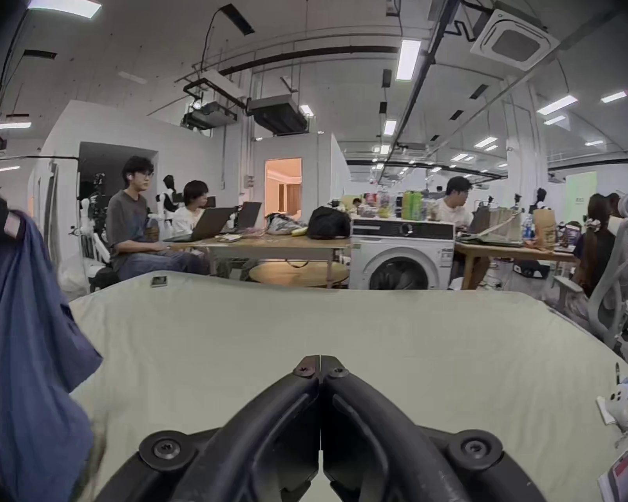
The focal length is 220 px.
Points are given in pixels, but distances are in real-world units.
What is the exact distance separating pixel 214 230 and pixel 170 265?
0.351m

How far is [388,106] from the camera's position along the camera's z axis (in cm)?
619.2

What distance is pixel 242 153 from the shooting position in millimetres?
5707

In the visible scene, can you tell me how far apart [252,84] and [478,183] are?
26.790 ft

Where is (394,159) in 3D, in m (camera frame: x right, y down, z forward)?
(2.885, -3.327, 7.331)

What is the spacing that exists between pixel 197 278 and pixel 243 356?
2.355 feet

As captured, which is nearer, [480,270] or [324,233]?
[324,233]

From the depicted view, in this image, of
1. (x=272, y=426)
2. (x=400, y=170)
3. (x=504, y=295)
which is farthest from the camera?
(x=400, y=170)

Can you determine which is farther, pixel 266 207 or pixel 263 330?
pixel 266 207

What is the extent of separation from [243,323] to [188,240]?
0.718 meters

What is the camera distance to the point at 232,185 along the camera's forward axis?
575.0cm

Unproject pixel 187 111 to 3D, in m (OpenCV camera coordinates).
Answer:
(-3.258, -3.600, 4.413)

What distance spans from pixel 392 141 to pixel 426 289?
24.499 ft

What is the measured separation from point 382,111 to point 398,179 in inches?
97.71

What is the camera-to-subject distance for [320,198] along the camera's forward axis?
612.8cm

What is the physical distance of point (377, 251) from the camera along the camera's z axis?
1.165m

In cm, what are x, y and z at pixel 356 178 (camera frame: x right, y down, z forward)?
(151.2, -260.5, 760.7)

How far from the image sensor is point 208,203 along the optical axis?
5106mm

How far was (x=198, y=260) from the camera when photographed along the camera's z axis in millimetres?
1373

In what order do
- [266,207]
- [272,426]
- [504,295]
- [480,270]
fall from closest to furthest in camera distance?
[272,426] → [504,295] → [480,270] → [266,207]

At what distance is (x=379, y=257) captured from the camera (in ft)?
3.840

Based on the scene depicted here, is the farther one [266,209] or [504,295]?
[266,209]

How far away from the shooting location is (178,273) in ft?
3.487
